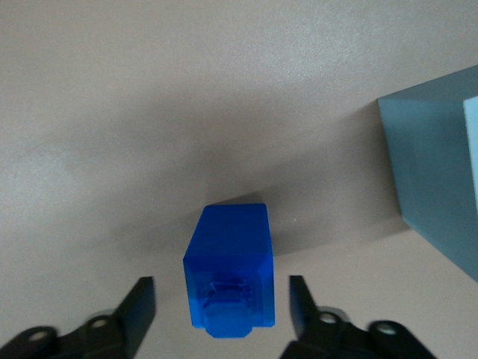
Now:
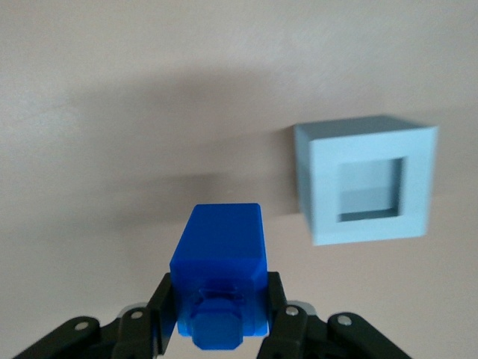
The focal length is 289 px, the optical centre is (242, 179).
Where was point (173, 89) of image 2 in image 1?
[185, 87]
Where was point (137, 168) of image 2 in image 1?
[156, 212]
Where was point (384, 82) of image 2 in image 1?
out of view
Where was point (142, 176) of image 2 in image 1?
[165, 221]
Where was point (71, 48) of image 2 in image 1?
[32, 62]
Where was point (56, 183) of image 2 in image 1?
[53, 254]
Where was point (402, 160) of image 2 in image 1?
out of view
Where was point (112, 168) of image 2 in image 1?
[122, 219]
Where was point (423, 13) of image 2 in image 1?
out of view
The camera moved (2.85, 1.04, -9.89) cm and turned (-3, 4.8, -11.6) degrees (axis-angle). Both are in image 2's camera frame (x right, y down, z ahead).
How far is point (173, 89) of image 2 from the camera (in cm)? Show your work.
Match in image 1: (185, 87)
Lens distortion: small
Without the rotation = (185, 87) rotated by (3, -4.8, 11.6) degrees = (180, 56)
Shift in y = 56 - 89 = -33 px
Pixels from centre = 56 - 179 = -123 px
Depth = (focal length · move down - pixels from centre · move ahead) / shift = (289 · 1.04 - (-123) · (-9.89)) / (-33) = (300.56 - 1216.47) / (-33) = -915.91 / (-33) = 27.8 cm
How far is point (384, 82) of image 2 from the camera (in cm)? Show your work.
Match in image 1: out of view, so can't triangulate
Estimated depth ≈ 27.4 cm
